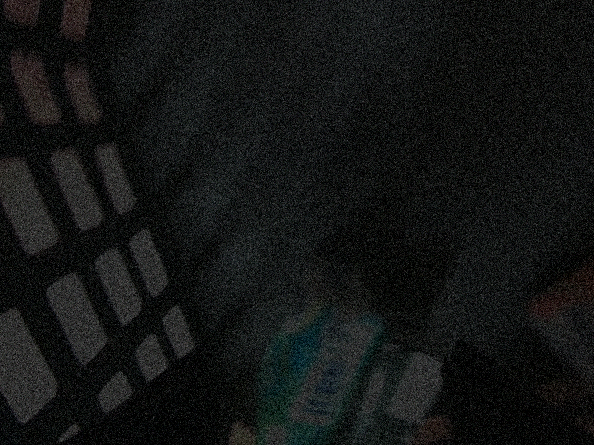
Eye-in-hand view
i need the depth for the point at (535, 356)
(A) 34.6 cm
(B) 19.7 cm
B
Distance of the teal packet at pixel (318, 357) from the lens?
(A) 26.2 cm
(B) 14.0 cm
B
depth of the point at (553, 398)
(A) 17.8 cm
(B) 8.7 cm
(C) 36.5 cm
A
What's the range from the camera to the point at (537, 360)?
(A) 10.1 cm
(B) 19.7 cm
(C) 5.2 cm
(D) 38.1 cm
B
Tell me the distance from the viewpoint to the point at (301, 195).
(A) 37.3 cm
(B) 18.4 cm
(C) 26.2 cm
B
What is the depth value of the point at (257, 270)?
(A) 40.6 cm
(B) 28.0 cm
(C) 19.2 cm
C
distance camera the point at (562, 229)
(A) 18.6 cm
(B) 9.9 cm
A
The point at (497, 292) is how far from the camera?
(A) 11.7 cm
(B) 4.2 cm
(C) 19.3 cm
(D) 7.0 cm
C
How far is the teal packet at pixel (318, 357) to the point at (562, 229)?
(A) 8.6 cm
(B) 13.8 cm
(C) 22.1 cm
B
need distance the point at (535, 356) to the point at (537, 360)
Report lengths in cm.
0.2 cm
